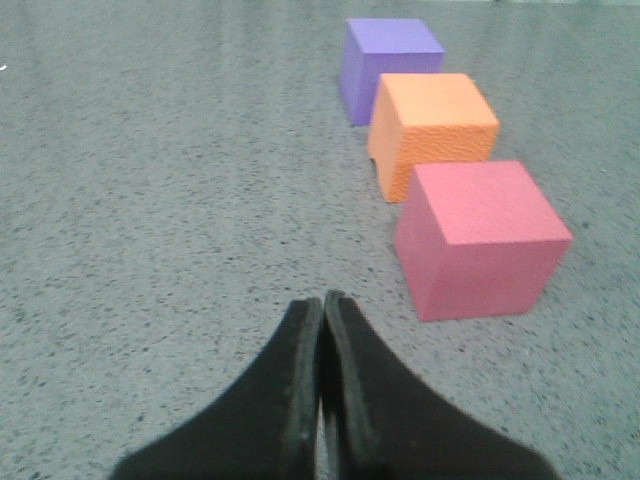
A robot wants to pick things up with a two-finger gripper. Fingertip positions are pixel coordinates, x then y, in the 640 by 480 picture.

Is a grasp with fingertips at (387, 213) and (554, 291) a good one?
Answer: Yes

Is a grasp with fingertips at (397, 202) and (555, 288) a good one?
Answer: Yes

